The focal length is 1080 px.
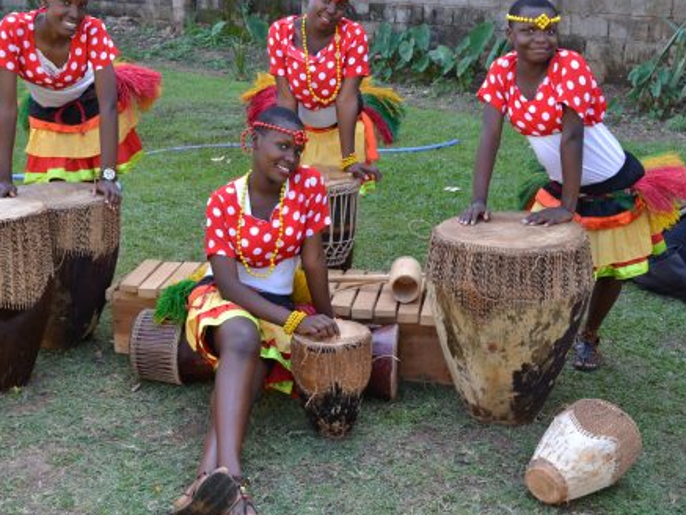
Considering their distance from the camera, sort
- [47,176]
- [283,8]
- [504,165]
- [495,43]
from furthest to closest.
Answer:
[283,8], [495,43], [504,165], [47,176]

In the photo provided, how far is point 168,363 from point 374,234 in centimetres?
234

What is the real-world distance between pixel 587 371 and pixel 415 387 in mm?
745

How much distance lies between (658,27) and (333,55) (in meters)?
5.95

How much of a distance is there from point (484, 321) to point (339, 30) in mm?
1878

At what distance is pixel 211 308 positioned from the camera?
392 cm

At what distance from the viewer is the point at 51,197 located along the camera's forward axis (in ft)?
15.0

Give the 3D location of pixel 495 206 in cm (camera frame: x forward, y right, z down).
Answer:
(684, 96, -32)

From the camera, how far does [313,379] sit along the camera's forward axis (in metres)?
3.83

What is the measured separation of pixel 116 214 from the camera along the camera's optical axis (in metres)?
4.74

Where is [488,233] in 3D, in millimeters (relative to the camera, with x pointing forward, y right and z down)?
(3876, 519, -87)

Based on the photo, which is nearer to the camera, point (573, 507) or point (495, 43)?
point (573, 507)

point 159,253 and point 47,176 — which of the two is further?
point 159,253

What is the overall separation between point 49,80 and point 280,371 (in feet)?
5.77

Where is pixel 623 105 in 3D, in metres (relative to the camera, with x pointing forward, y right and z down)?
(10.07, 2.59, -1.40)

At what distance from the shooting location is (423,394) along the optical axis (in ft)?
14.3

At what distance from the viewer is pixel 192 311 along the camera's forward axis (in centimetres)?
402

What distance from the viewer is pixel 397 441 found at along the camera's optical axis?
3.96 metres

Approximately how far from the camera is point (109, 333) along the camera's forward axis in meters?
5.01

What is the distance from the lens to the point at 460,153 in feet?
28.1

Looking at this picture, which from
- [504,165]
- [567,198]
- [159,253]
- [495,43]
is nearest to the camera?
[567,198]

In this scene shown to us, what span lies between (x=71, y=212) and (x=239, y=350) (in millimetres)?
1200
